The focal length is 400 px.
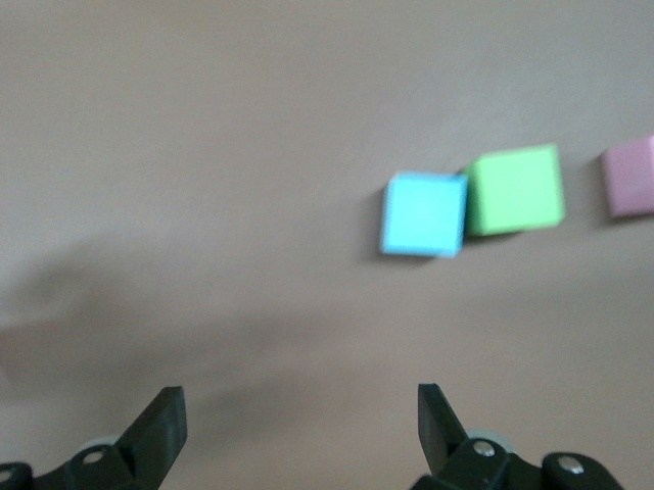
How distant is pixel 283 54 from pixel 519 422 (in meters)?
0.42

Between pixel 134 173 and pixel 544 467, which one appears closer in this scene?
pixel 544 467

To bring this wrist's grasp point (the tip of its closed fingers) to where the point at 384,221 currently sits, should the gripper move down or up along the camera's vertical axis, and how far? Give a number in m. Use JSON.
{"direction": "up", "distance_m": 0.084}

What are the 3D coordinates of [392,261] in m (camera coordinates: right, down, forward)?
(0.060, 0.014, 0.377)

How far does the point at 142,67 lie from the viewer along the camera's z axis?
392mm

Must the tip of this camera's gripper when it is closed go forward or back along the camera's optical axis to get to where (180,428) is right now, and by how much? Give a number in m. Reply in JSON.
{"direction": "back", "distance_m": 0.020}

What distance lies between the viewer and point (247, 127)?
1.266ft

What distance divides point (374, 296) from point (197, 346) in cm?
18.2

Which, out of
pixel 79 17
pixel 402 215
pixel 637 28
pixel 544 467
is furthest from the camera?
pixel 79 17

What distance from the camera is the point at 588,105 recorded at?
1.198 ft

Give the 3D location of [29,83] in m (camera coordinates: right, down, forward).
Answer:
(-0.305, -0.167, 0.399)

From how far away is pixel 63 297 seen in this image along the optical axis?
39.9 cm

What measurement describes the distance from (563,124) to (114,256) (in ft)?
1.49

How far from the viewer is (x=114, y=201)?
0.40 m

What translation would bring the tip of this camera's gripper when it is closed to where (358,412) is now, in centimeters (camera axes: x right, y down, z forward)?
(3.9, 10.2, 21.9)

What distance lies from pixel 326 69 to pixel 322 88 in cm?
1.8

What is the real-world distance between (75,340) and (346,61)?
0.39 meters

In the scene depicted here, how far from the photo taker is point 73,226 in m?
0.40

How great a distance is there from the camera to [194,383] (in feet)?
1.29

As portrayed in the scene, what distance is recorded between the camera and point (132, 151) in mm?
393

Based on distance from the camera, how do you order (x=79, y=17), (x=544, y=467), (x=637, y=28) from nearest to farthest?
(x=544, y=467) → (x=637, y=28) → (x=79, y=17)

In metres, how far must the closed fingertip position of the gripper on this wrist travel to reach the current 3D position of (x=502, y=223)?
0.22

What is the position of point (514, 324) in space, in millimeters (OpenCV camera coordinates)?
(175, 73, 372)

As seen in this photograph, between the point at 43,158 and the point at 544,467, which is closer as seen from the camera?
the point at 544,467

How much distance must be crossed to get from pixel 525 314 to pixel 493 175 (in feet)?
0.48

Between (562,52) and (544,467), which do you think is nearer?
(544,467)

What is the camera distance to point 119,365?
397mm
